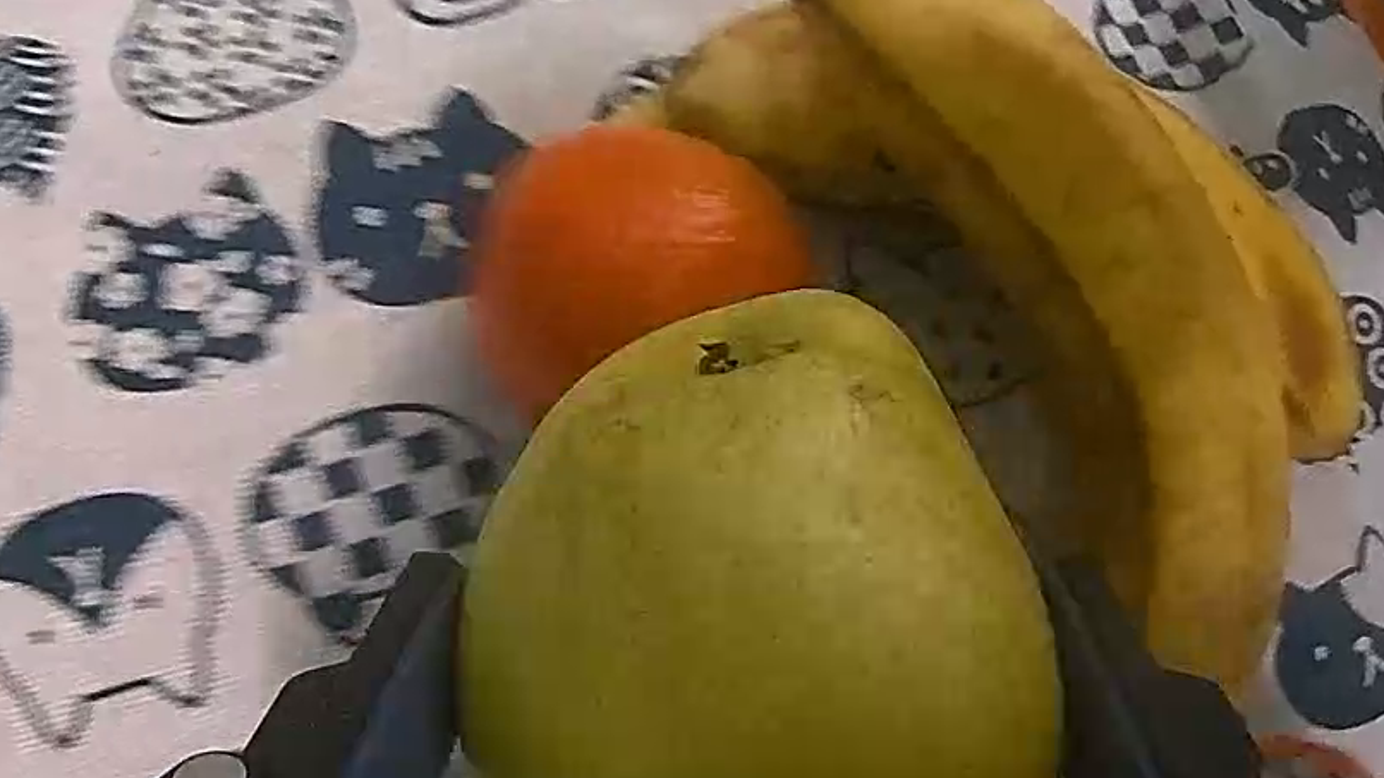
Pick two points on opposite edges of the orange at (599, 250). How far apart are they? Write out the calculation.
Actual size ≈ 4.3 cm
Endpoints: (471, 314), (759, 172)
Apparent size = √((759 - 471)² + (314 - 172)²) = 321 px
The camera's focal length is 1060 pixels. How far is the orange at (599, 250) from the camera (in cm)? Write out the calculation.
Depth = focal length · actual size / apparent size = 1060 · 4.3 / 321 = 14.2 cm
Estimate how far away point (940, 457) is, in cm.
9.5
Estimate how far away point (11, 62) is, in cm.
15.2
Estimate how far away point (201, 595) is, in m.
0.142
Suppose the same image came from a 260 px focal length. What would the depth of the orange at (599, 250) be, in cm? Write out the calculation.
Depth = focal length · actual size / apparent size = 260 · 4.3 / 321 = 3.5 cm
